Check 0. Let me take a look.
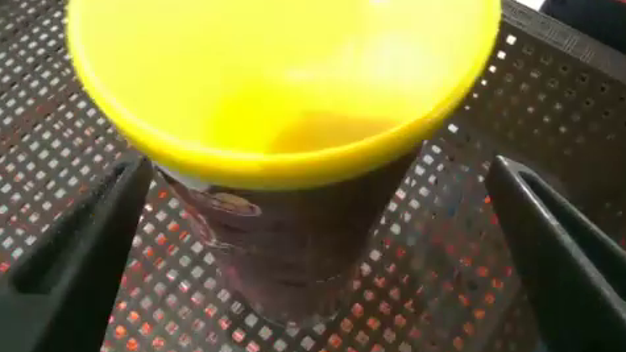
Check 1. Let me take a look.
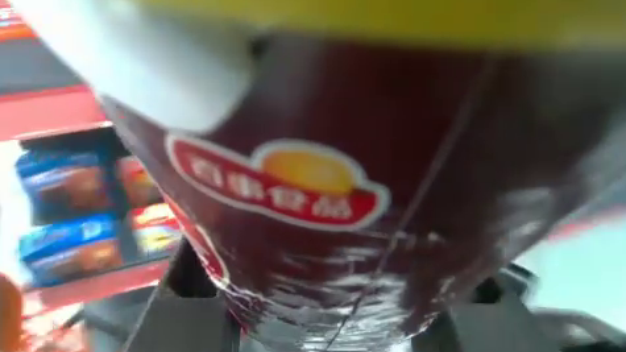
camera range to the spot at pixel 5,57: 34 cm
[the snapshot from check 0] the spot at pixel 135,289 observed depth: 24 cm
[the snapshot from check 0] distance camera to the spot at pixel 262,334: 23 cm
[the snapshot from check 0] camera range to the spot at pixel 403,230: 26 cm
